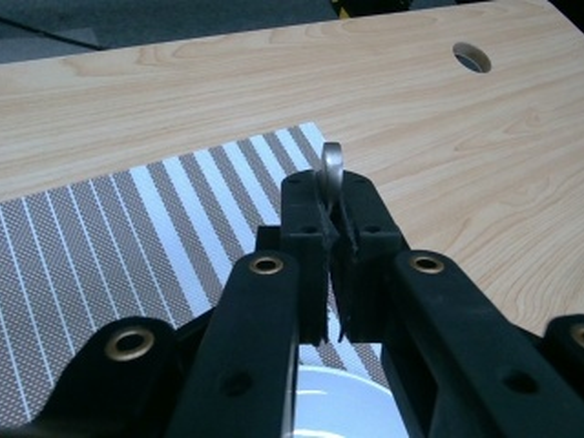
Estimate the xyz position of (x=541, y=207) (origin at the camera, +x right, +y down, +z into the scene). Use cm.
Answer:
(22.7, -1.1, 35.4)

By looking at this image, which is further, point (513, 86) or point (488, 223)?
point (513, 86)

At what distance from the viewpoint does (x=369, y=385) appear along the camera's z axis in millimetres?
219

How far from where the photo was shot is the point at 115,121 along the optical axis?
0.28m

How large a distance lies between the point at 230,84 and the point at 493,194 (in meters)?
0.25

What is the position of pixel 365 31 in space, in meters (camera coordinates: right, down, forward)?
(0.078, -0.197, 0.415)

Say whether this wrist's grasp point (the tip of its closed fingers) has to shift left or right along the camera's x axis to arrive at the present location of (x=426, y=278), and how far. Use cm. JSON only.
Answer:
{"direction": "right", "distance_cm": 1.8}

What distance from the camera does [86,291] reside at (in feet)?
0.74

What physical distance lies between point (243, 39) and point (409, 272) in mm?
342

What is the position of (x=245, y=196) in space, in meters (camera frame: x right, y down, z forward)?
(-0.033, -0.016, 0.280)

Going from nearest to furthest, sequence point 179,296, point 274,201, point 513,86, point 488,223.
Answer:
point 179,296 → point 274,201 → point 488,223 → point 513,86

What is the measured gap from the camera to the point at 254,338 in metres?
0.06

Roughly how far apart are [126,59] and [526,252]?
360mm

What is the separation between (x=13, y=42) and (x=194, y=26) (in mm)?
533

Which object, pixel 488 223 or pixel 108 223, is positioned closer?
pixel 108 223

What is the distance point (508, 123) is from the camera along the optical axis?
0.40 meters

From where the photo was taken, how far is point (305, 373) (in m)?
0.21

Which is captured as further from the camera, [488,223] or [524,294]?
[488,223]

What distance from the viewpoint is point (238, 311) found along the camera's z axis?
0.07 m

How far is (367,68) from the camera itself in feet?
1.27

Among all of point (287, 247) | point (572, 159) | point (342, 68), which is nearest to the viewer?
point (287, 247)

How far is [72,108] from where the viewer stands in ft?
0.92

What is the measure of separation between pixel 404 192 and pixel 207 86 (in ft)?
0.59

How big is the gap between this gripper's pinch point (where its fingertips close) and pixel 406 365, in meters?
0.05

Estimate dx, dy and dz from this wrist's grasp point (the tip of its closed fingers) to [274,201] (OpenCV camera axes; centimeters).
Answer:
(-1.9, -0.8, 17.6)

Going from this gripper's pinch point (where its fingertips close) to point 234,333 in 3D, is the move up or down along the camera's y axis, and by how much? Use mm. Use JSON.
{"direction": "down", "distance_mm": 22}

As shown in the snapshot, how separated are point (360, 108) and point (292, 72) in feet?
0.23
